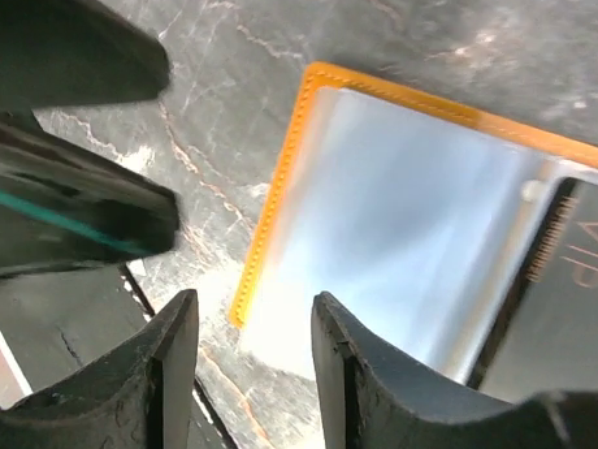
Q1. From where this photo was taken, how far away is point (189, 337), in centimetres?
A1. Measured from the camera, point (189, 337) is 12.4cm away.

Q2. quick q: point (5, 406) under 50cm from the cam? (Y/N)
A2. Y

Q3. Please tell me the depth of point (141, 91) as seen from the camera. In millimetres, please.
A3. Point (141, 91) appears at a camera distance of 117mm.

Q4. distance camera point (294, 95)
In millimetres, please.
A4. Looking through the camera, point (294, 95) is about 185mm away.

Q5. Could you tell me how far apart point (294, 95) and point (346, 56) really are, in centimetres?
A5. A string stretched from point (294, 95) to point (346, 56) would measure 2.3cm.

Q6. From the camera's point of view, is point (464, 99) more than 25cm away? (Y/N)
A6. N

